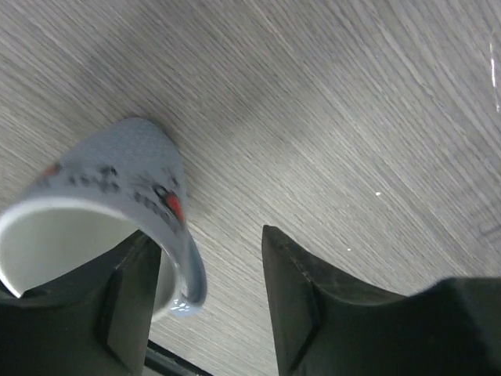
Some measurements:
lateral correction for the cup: Left
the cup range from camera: 10.9cm
